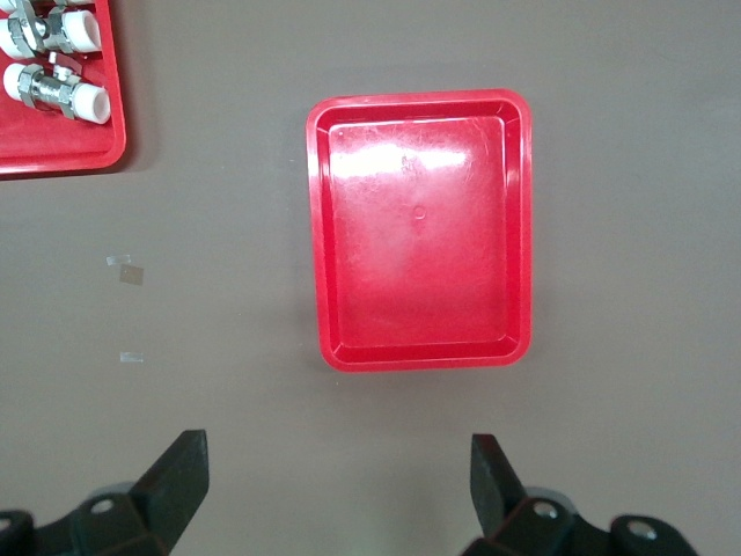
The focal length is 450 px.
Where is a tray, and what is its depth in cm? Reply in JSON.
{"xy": [420, 178], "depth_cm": 55.4}
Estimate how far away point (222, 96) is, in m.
0.55
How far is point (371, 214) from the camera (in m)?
0.56
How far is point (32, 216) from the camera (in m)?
0.57
